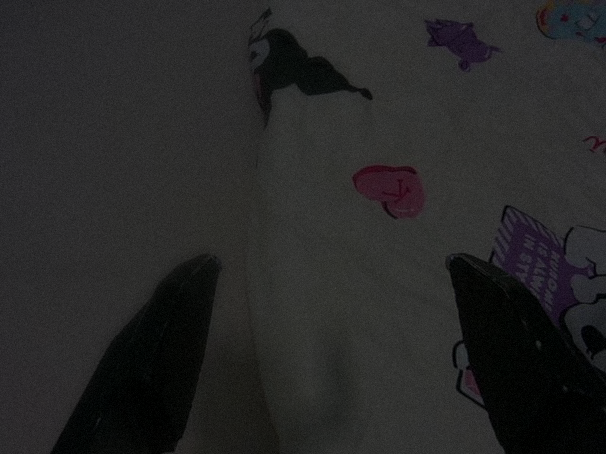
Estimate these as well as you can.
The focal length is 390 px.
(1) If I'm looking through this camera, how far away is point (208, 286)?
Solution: Around 10.4 centimetres
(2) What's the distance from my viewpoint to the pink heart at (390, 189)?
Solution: Around 37.0 centimetres
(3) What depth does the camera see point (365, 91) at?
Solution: Around 45.5 centimetres
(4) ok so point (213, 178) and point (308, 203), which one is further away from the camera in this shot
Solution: Point (213, 178)
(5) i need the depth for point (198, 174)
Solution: Around 42.7 centimetres
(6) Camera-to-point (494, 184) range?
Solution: Around 38.0 centimetres
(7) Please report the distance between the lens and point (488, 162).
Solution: Around 39.9 centimetres
